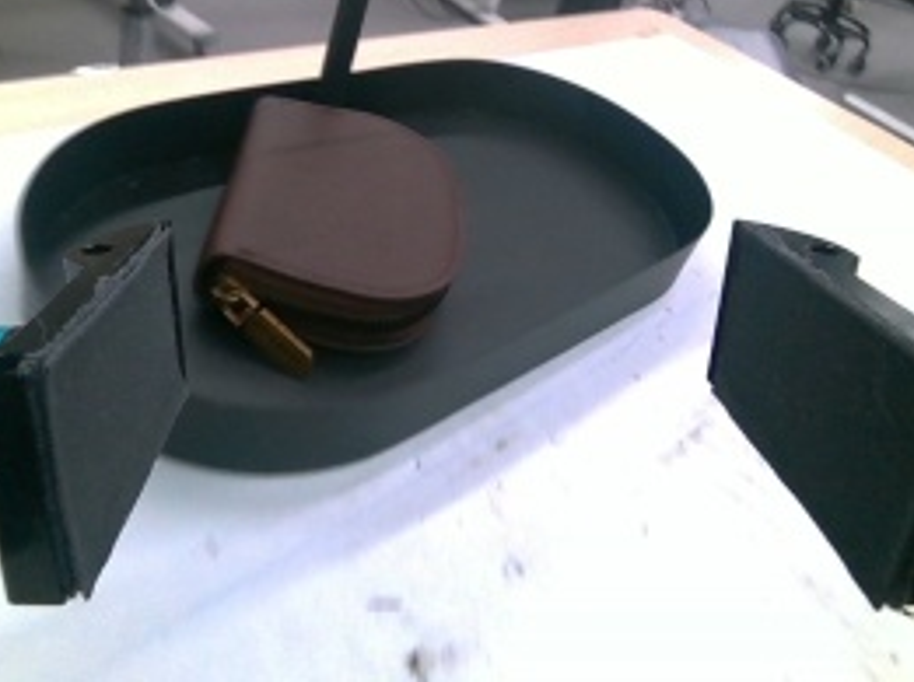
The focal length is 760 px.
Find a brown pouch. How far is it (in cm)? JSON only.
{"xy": [334, 250], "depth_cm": 24.7}
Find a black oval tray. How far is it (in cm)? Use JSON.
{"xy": [586, 194], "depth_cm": 37.2}
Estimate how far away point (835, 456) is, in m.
0.083
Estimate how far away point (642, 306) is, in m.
0.308
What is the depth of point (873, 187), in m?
0.463
